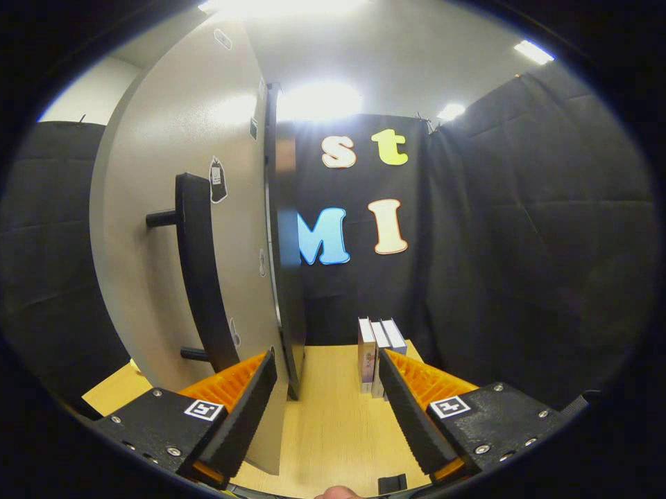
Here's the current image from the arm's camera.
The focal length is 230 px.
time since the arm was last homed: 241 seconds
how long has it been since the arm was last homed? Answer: it's been 241 seconds since the arm was last homed.
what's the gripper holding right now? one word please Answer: nothing
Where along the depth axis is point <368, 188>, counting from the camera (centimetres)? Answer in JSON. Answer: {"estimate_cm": 106.8}
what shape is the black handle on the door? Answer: it's a long, upright bar held off the door by two short posts.
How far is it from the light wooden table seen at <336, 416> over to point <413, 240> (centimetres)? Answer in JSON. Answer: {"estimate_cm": 92.3}
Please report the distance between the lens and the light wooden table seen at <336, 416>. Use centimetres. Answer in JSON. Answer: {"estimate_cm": 42.5}
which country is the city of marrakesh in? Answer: morocco
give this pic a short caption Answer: open grey door beside colourful wall letters
